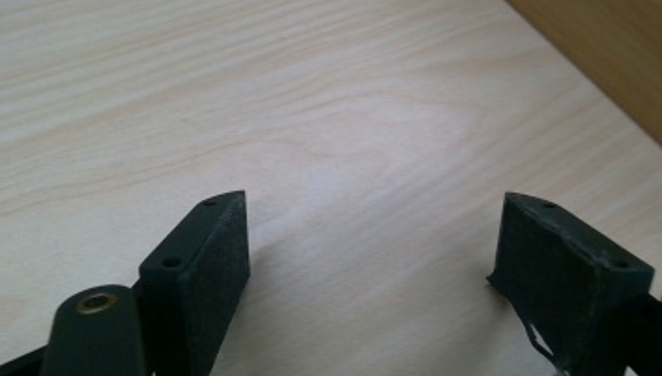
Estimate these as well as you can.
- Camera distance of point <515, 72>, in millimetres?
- Its depth is about 140 mm.
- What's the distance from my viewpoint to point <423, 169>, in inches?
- 4.8 in, roughly.
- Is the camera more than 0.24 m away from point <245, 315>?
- no
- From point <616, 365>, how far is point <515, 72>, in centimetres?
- It's about 10.4 cm.
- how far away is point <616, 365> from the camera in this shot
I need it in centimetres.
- Somewhere near 6.4 cm.
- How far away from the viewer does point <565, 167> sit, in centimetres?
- Maybe 12.1 cm.
